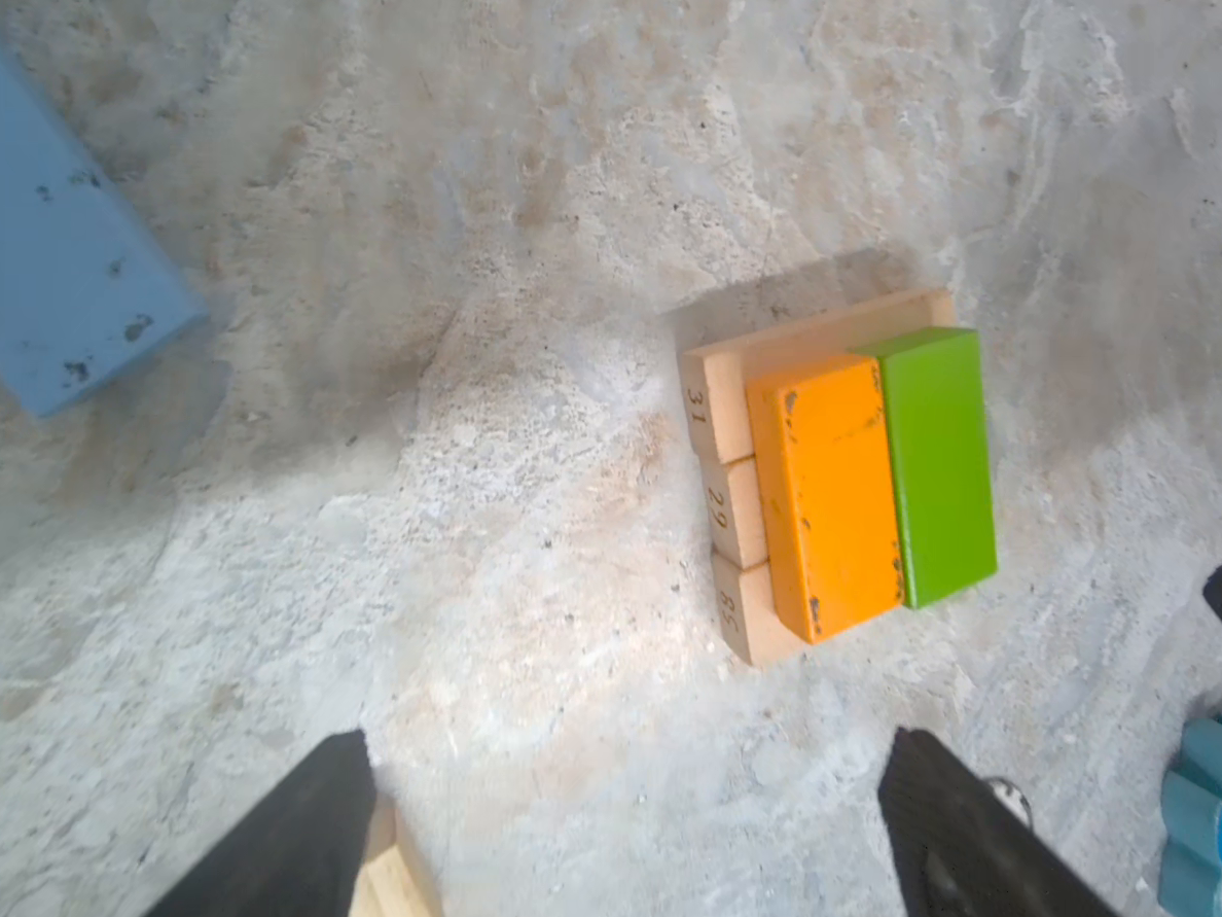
Moving the green bar the least distance sideways to touch a side border, which border, right or left, would it touch?
(a) right
(b) left
a
After a quarter turn to the left, which edge would the yellow block at x=818, y=406 be closer to, the top or bottom?
(a) bottom
(b) top
b
From which side should air be blown at the yellow block at x=818, y=406 to move it away from the photo's middle, right or left?
(a) left
(b) right
a
